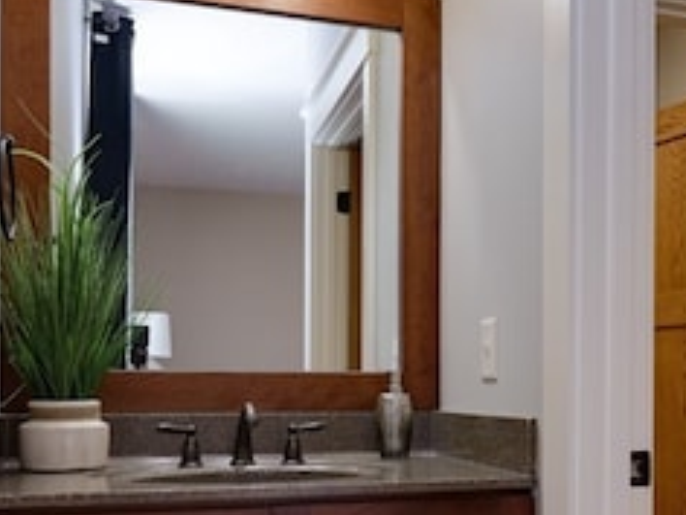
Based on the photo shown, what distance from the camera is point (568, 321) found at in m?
1.43

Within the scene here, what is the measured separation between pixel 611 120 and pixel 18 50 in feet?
4.26

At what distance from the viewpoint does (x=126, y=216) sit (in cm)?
218

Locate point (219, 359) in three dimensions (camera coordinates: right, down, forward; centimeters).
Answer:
(-28, 25, 216)

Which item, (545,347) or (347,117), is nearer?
(545,347)

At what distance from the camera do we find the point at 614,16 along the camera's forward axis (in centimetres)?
150

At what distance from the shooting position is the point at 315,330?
2.21m

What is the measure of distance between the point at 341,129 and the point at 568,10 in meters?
0.88

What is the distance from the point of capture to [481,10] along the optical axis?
2.01m

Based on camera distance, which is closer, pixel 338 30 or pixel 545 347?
pixel 545 347

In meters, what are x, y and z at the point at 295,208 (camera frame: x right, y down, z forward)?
(-0.11, -0.11, 2.29)

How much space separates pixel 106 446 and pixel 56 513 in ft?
1.43

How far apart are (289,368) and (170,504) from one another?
0.77 metres

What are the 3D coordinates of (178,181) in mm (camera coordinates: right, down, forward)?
(-371, -162, 2234)

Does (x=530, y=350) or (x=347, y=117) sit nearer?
(x=530, y=350)

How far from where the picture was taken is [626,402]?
1405 mm

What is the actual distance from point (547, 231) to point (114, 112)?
3.72 ft

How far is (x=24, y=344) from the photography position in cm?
182

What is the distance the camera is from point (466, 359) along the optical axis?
1.95 meters

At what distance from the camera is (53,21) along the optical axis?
2149mm

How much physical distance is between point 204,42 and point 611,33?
1.08 metres
